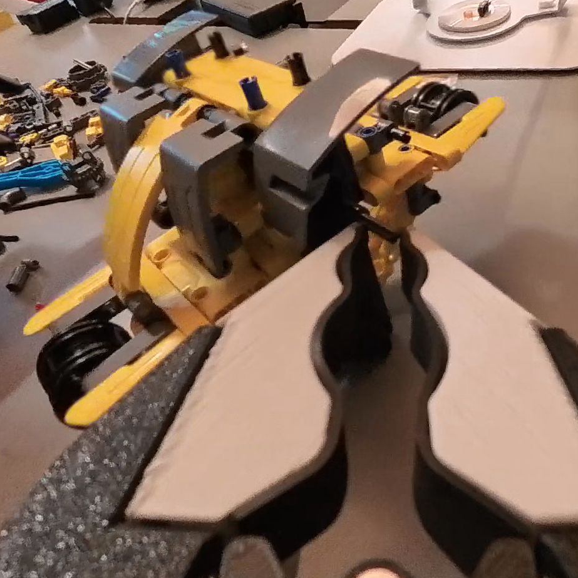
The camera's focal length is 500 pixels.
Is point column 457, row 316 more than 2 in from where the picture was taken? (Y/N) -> Y.
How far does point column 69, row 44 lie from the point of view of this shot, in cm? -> 68.1 cm.
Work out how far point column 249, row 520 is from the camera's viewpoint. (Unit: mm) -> I'd estimate 67 mm.
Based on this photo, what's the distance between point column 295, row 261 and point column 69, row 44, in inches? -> approx 25.6 in
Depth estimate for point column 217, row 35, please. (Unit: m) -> Roughly 0.178 m from the viewpoint.
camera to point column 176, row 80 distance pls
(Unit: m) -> 0.175 m, roughly.
